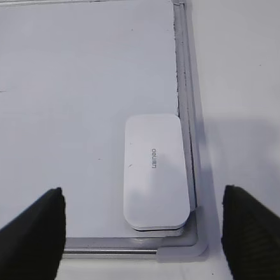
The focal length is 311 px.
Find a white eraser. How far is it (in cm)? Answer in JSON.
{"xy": [156, 170], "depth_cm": 31.4}
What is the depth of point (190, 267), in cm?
28.7
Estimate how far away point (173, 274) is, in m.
0.284
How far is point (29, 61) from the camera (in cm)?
46.2
